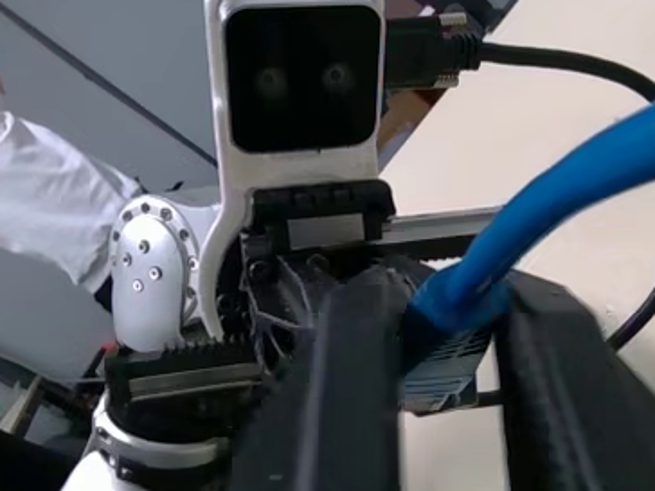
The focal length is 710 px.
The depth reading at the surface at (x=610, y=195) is 6.3 cm.
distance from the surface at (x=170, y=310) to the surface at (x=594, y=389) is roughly 22.2 cm
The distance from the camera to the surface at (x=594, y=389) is 6.7 cm.
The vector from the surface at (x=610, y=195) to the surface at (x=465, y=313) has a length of 2.4 cm.
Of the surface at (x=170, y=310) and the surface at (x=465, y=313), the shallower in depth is the surface at (x=465, y=313).
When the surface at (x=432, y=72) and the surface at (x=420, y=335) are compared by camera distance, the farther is the surface at (x=432, y=72).
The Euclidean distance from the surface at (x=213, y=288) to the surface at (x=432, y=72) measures 8.6 cm.
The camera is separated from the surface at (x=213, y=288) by 20.3 cm.
